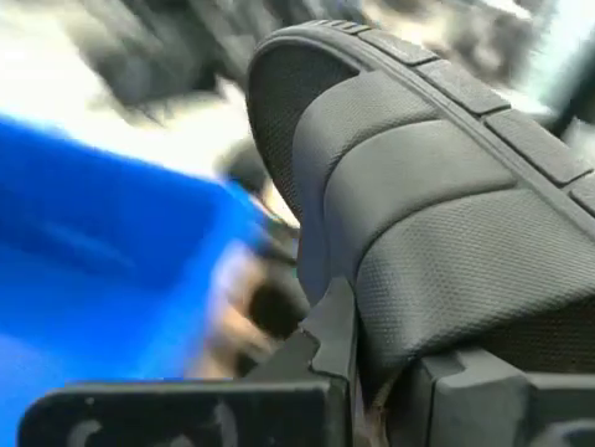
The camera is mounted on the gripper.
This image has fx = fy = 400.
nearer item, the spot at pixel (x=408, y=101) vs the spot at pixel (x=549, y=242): the spot at pixel (x=549, y=242)
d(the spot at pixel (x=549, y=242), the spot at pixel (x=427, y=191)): 1 in
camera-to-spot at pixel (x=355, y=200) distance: 4 in
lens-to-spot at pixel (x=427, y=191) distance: 3 in
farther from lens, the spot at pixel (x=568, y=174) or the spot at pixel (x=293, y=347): the spot at pixel (x=568, y=174)
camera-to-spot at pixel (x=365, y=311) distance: 3 in
